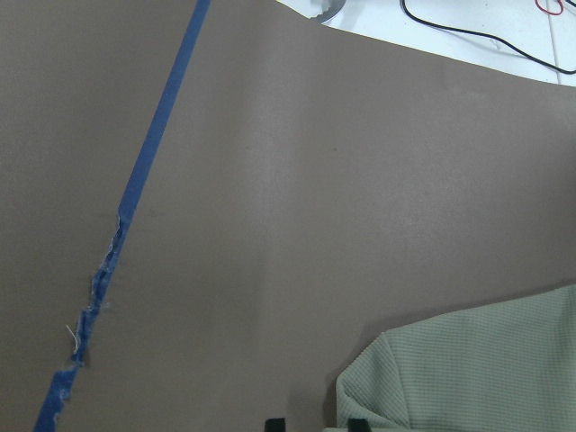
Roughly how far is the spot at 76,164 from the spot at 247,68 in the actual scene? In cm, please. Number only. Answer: 13.7
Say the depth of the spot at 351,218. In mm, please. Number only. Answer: 275
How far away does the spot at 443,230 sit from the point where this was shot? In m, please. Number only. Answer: 0.283
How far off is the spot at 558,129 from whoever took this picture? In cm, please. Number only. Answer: 33.9
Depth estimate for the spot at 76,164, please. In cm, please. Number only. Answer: 26.0
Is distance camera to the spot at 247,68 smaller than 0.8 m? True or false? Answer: True.
